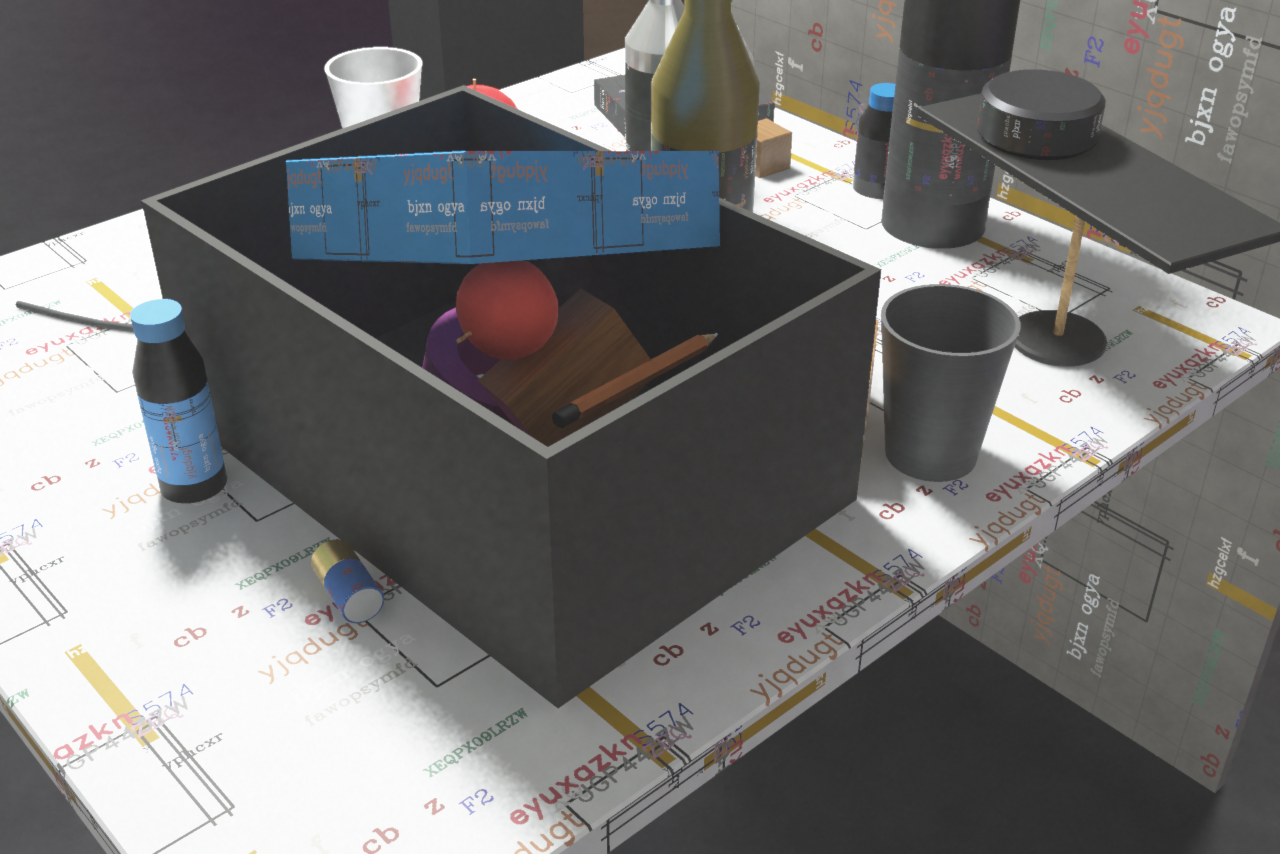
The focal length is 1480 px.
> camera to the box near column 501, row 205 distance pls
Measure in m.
0.790 metres
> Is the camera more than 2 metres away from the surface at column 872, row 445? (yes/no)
No
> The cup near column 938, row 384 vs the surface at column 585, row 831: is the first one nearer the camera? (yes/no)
No
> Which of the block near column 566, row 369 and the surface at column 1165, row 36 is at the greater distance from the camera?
The surface at column 1165, row 36
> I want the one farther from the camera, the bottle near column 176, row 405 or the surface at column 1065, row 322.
The surface at column 1065, row 322
